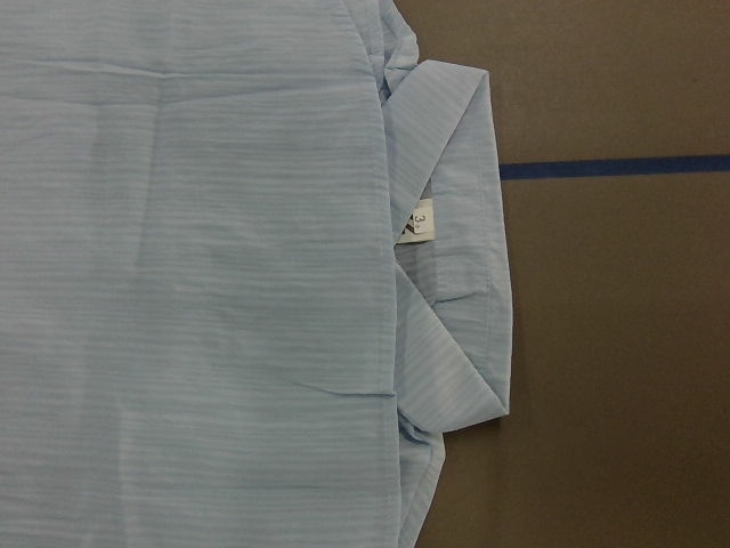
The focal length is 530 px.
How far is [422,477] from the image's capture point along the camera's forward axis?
0.936ft

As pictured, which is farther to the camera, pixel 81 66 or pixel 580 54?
pixel 81 66

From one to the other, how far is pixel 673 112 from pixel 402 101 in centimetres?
15.9

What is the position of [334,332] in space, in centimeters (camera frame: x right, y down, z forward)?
(-1.8, 3.4, 30.1)

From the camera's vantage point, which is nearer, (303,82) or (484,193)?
(484,193)

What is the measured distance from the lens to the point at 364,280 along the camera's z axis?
304 millimetres

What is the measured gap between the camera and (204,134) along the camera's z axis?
32.5 centimetres

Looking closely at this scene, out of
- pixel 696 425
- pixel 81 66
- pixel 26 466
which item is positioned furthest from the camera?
pixel 81 66

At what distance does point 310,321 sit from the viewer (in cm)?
30.2

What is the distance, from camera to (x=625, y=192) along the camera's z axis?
0.303 meters

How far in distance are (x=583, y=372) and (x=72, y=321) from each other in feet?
0.969

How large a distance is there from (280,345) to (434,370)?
0.088m

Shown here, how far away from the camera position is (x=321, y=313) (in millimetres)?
303

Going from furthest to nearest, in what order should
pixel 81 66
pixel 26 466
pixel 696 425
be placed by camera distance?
pixel 81 66, pixel 26 466, pixel 696 425

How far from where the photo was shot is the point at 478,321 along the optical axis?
295mm

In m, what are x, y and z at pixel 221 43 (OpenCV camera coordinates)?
(-0.092, -0.146, 0.337)

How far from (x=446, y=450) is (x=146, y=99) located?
0.916ft

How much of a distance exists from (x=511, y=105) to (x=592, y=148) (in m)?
0.054

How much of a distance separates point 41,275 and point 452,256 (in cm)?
24.6

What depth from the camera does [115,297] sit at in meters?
0.313

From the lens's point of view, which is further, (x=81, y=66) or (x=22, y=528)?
(x=81, y=66)

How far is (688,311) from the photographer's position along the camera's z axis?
29.0 cm

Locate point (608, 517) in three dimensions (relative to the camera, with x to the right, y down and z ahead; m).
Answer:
(0.127, 0.129, 0.276)
